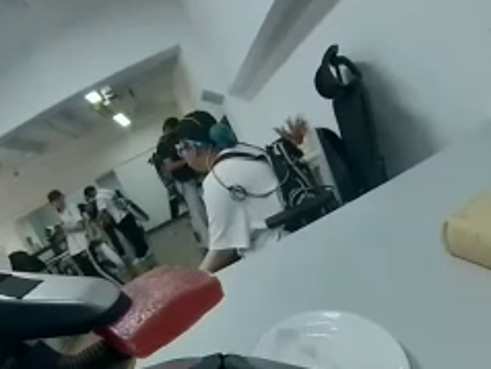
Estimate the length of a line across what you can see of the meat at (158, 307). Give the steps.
Physical size ≈ 6.2 cm
Edge pixels: (106, 342), (207, 275)
Size in pixels = √((207 − 106)² + (342 − 275)²) = 121 px
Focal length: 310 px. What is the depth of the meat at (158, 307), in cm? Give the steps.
Distance = focal length × physical size ÷ size in pixels = 310 × 6.2 ÷ 121 = 15.9 cm
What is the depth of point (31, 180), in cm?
419.1
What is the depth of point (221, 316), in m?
0.450
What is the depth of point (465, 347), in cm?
19.5
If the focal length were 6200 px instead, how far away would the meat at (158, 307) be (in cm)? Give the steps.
Distance = focal length × physical size ÷ size in pixels = 6200 × 6.2 ÷ 121 = 317.7 cm
